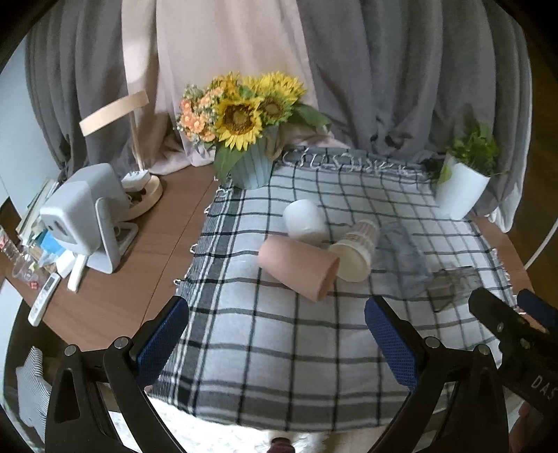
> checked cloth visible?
yes
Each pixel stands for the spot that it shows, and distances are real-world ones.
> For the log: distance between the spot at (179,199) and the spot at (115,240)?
~21.1 cm
